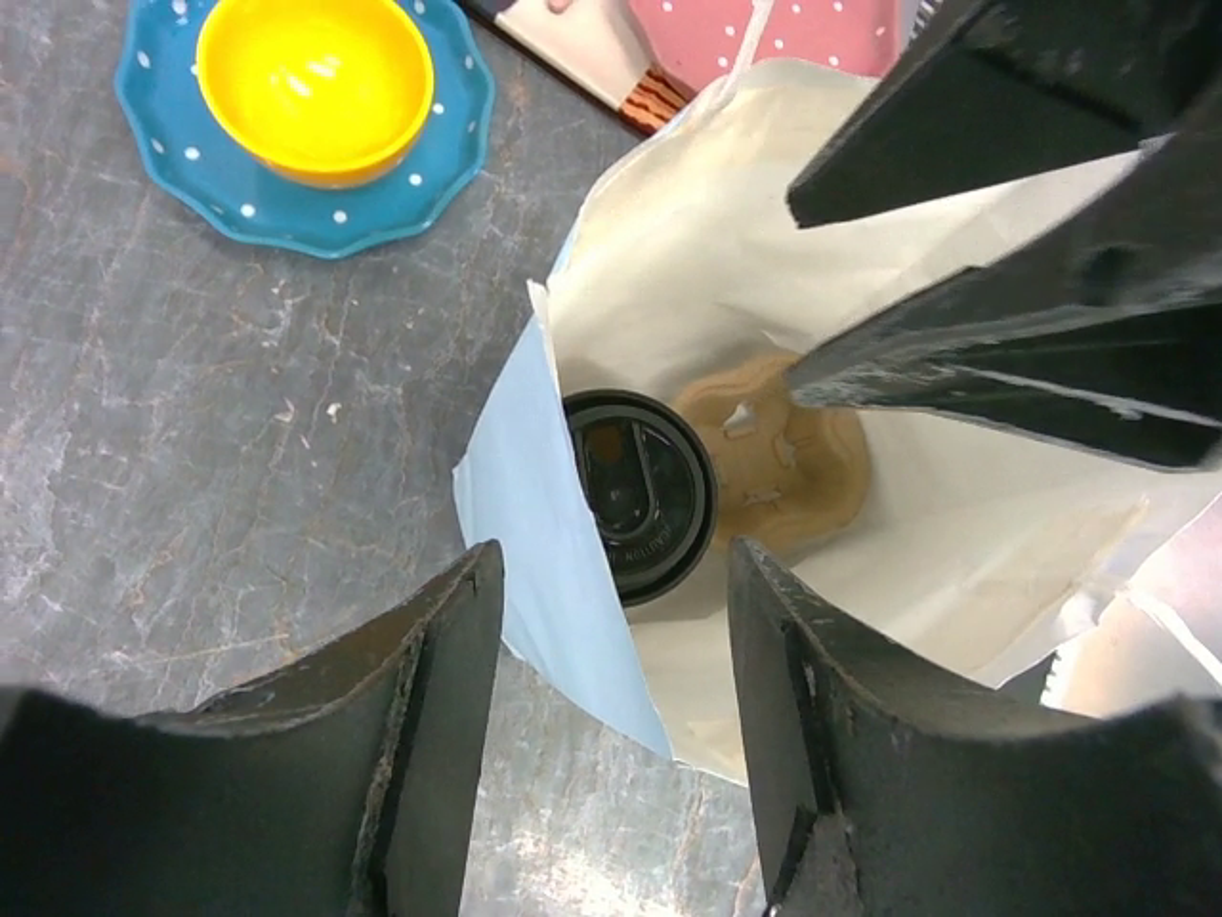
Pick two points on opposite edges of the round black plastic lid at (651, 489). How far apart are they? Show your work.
Real size ≈ 8.1 cm
Opposite edges: (618, 390), (681, 580)
Apparent size = √((681 - 618)² + (580 - 390)²) = 200 px
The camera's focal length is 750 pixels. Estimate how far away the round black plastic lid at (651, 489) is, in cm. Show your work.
Depth = focal length × real size / apparent size = 750 × 8.1 / 200 = 30.4 cm
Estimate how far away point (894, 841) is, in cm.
6.1
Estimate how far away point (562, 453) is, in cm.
18.3
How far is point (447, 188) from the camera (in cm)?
43.8
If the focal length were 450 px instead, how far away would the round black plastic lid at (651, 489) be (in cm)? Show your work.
Depth = focal length × real size / apparent size = 450 × 8.1 / 200 = 18.2 cm
